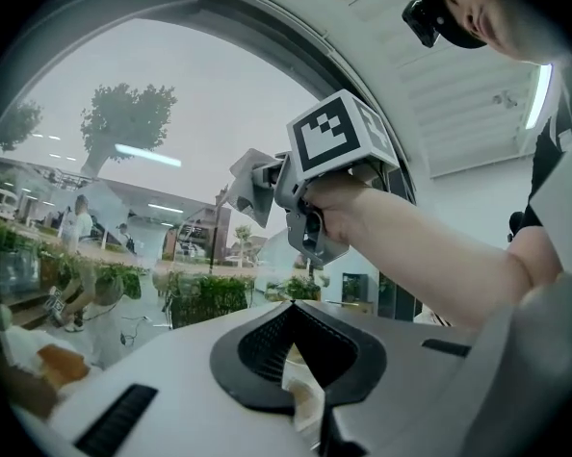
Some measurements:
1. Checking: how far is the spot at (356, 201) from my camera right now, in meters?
approx. 0.119 meters
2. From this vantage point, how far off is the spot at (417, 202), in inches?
approx. 53.2 inches
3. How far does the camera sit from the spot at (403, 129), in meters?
approx. 1.124 meters
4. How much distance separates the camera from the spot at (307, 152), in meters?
approx. 0.115 meters
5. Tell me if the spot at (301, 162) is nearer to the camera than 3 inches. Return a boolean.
false
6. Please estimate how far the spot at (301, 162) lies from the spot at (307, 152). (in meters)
approx. 0.010 meters
